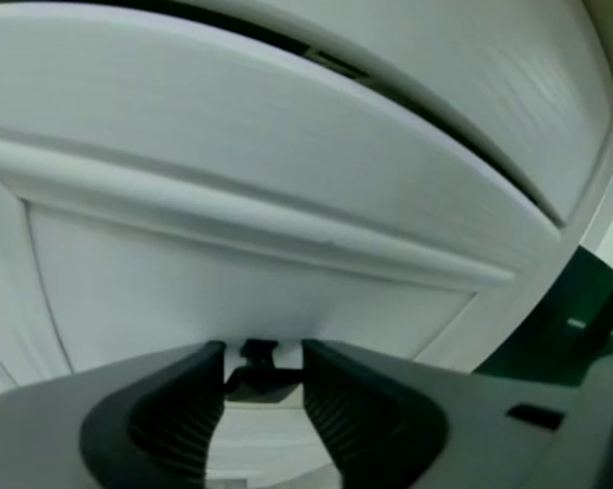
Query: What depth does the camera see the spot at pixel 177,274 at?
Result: From the look of it, the spot at pixel 177,274 is 8.3 centimetres from the camera.
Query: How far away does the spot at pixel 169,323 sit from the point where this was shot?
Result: Seen from the camera, the spot at pixel 169,323 lies at a depth of 9.3 centimetres.
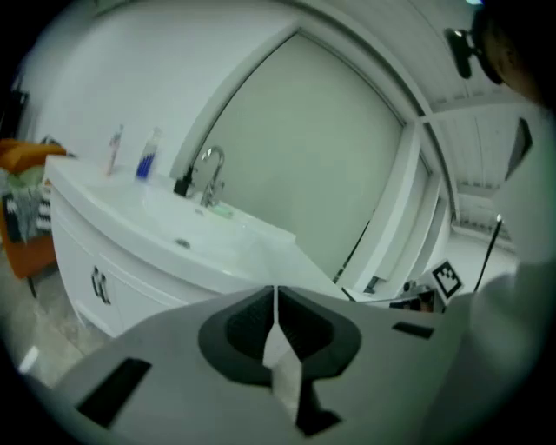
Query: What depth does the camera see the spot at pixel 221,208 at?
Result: From the look of it, the spot at pixel 221,208 is 57.8 centimetres from the camera.
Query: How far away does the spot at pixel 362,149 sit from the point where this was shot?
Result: Seen from the camera, the spot at pixel 362,149 lies at a depth of 94.4 centimetres.
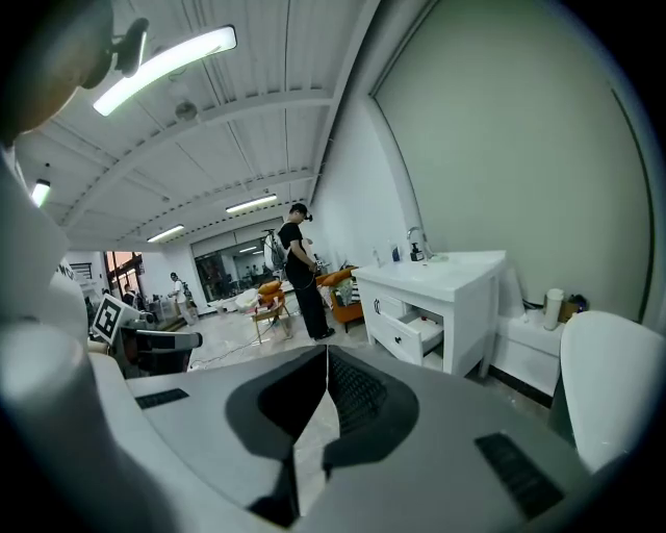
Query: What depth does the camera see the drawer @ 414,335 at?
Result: From the look of it, the drawer @ 414,335 is 54.5 centimetres from the camera.
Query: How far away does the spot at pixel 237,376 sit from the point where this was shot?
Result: Seen from the camera, the spot at pixel 237,376 lies at a depth of 6.2 centimetres.
